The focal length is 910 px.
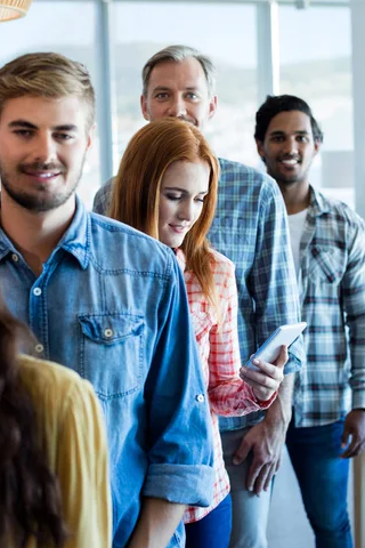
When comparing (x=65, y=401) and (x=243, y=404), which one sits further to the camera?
(x=243, y=404)

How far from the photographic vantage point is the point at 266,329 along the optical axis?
2.42 meters

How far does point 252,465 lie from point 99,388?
101 centimetres

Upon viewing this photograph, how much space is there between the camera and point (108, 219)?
159 cm

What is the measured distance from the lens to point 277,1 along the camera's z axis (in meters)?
7.41

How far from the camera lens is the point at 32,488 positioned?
1098 millimetres

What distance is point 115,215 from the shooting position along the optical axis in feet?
6.59

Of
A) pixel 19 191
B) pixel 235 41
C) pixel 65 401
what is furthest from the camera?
pixel 235 41

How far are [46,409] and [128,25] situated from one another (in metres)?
6.31

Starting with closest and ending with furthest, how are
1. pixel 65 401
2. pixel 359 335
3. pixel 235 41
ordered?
1. pixel 65 401
2. pixel 359 335
3. pixel 235 41

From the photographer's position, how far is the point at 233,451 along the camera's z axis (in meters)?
2.39

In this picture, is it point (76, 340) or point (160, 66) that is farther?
point (160, 66)

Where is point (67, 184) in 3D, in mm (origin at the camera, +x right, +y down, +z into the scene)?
(-183, -143, 1452)

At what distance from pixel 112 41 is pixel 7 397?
20.5 feet

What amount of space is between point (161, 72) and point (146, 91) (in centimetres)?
11

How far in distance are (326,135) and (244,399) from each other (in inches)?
223

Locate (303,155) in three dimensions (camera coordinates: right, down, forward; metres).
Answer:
(0.42, -0.41, 3.16)

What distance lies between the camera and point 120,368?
57.4 inches

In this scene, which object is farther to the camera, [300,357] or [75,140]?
[300,357]

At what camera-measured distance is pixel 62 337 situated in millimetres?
1437

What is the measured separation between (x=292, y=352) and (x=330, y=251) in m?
0.76

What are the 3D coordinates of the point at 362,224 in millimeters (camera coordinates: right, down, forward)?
(606, -168, 3076)

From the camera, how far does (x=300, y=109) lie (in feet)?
10.7
